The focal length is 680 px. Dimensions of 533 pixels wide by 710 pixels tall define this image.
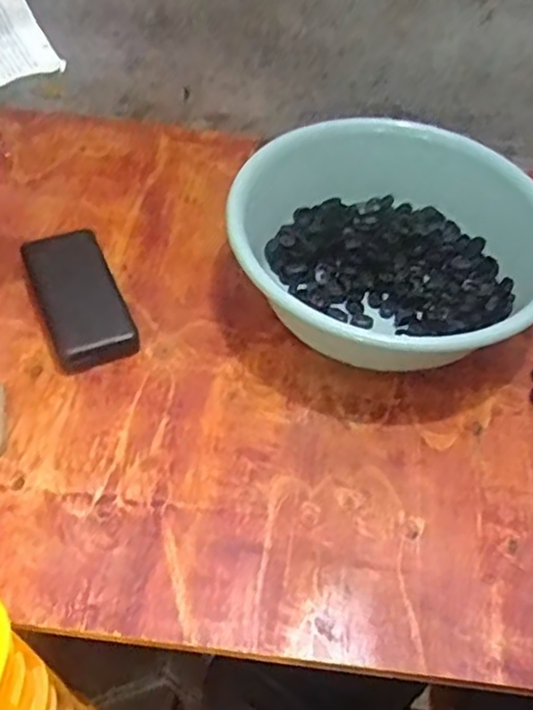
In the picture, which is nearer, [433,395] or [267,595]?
[267,595]

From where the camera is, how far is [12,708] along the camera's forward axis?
43.3 cm

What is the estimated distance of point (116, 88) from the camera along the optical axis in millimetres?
823

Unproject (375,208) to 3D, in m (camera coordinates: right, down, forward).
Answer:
(0.114, -0.153, 0.720)

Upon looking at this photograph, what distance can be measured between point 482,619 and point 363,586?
9.0 centimetres

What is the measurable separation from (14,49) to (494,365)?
0.484 m

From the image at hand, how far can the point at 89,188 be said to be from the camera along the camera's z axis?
2.539ft

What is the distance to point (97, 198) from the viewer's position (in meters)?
0.745

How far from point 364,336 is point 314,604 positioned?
8.12 inches

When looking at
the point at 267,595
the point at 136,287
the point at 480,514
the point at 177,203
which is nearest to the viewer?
the point at 267,595

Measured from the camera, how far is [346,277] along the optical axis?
0.682 m

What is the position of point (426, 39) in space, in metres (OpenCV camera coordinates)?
(0.174, -0.343, 0.757)

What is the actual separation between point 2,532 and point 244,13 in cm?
56.4

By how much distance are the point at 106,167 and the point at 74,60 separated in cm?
12.5

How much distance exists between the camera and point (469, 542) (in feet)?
1.726

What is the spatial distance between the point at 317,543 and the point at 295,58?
1.788ft

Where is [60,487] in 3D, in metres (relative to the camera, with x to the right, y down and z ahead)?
(-0.164, 0.106, 0.539)

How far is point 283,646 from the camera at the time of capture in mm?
470

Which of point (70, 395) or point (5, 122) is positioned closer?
point (70, 395)

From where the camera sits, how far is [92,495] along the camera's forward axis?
21.11 inches

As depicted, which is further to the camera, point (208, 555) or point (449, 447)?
point (449, 447)

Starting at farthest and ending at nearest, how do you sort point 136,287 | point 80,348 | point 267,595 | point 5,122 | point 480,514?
point 5,122 > point 136,287 > point 80,348 > point 480,514 > point 267,595

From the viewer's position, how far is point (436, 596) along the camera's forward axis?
49.9 centimetres
